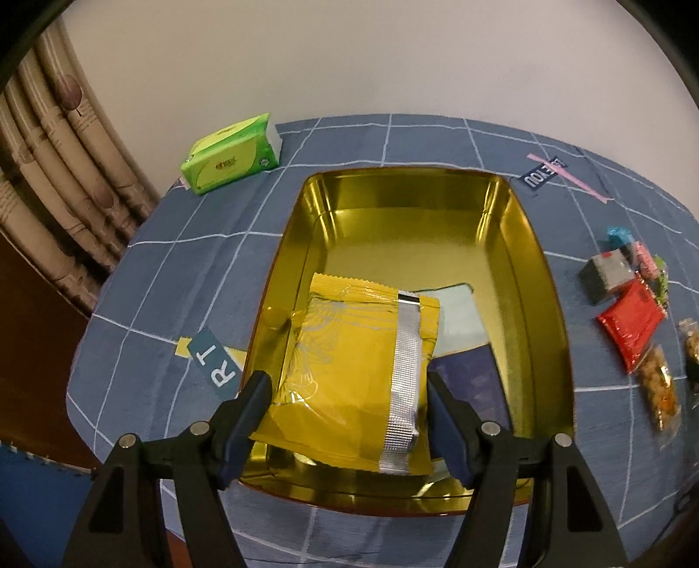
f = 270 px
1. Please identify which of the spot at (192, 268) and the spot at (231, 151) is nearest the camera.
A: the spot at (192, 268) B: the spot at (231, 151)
A
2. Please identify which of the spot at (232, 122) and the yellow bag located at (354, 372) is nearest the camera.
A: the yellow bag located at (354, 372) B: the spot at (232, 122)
A
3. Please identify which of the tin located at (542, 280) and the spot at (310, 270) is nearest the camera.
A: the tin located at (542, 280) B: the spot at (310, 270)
A
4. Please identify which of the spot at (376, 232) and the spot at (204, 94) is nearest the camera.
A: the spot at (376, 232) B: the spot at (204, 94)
A
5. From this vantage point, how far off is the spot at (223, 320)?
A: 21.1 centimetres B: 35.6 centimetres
A
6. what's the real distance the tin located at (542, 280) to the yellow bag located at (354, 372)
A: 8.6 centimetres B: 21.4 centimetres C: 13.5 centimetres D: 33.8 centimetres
C
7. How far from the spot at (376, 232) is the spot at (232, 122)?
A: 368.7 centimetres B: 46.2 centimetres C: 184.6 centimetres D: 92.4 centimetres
B
